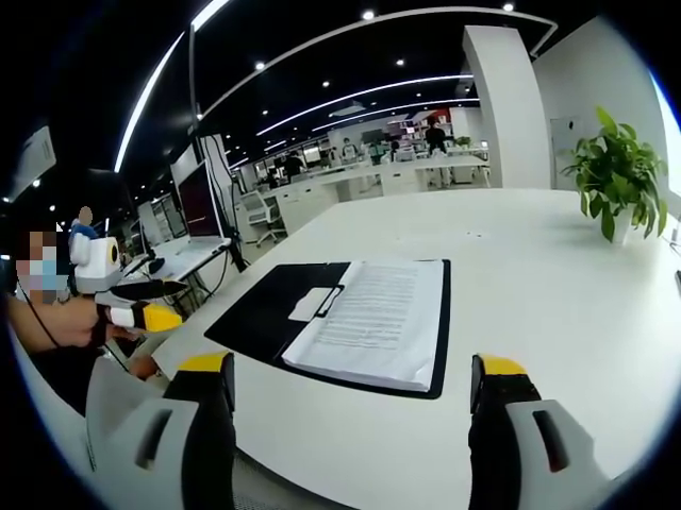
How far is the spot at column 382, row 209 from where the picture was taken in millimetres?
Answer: 933 mm
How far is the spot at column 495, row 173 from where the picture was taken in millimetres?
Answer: 2305 mm
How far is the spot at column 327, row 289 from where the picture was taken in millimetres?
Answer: 479 mm
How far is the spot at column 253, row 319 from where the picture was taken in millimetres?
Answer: 441 mm
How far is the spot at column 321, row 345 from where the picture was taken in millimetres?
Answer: 319 mm
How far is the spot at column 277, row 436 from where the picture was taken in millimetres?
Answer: 201 mm
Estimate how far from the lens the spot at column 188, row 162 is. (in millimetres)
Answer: 3241 mm
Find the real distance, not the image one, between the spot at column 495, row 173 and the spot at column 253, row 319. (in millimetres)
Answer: 3068 mm
